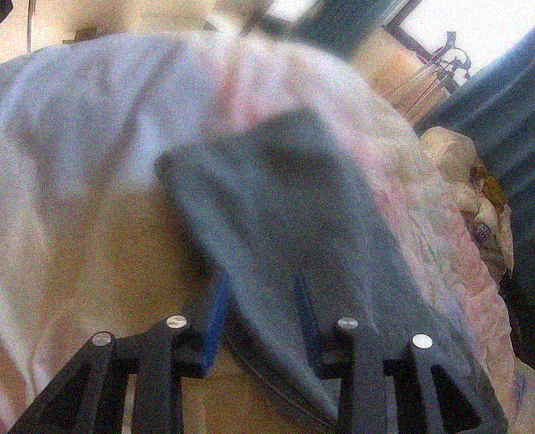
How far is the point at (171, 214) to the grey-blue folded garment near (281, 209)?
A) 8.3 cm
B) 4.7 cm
A
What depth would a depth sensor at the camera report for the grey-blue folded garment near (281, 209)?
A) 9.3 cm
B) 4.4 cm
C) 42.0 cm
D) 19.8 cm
D
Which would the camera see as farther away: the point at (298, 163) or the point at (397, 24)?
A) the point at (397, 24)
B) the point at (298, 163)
A
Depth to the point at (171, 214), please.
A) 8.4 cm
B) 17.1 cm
B
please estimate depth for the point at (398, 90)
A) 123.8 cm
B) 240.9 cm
A
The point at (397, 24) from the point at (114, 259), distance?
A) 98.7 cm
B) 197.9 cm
B
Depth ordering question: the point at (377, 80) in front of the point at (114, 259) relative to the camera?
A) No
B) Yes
A
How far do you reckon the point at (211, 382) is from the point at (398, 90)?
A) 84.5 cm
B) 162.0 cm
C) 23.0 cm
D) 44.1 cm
B
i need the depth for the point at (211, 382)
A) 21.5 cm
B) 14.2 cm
B
